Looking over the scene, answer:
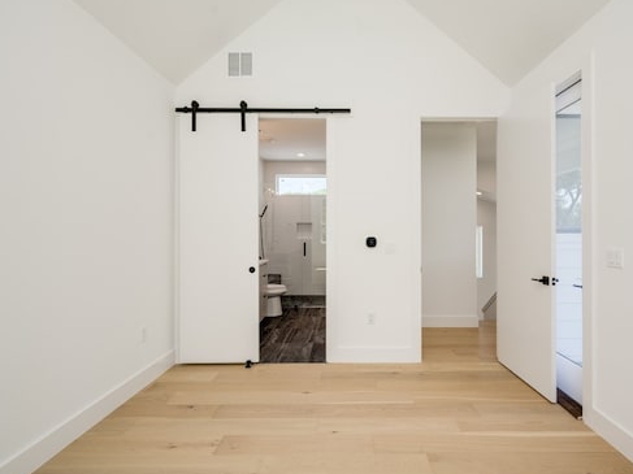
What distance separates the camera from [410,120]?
2.91 m

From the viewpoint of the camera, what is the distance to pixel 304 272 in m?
5.74

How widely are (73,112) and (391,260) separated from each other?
8.07 ft

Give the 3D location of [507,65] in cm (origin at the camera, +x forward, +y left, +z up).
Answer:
(261, -163, 146)

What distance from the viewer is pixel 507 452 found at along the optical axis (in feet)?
5.53

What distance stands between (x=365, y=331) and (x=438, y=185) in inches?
86.9

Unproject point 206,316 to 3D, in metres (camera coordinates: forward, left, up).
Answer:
(3.12, 0.96, -0.71)

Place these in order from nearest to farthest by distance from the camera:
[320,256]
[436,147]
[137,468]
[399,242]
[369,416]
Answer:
1. [137,468]
2. [369,416]
3. [399,242]
4. [436,147]
5. [320,256]

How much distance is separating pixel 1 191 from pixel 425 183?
3.80 metres

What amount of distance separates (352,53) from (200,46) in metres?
1.30

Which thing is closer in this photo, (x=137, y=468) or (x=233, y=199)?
(x=137, y=468)

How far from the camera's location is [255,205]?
305 centimetres

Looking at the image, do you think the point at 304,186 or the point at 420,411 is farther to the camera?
the point at 304,186

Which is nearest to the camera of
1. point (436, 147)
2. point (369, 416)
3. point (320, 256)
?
point (369, 416)

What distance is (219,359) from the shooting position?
10.2 feet

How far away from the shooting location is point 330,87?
2.97m

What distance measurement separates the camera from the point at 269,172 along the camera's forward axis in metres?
6.66

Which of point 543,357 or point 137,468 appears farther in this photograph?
point 543,357

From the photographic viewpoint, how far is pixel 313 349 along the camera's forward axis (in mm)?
3431

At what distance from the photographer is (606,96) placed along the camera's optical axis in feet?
5.62

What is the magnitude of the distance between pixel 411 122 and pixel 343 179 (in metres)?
0.80

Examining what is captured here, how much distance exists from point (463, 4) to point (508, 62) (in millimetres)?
607

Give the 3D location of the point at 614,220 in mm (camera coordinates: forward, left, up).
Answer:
(1665, -1665, 94)
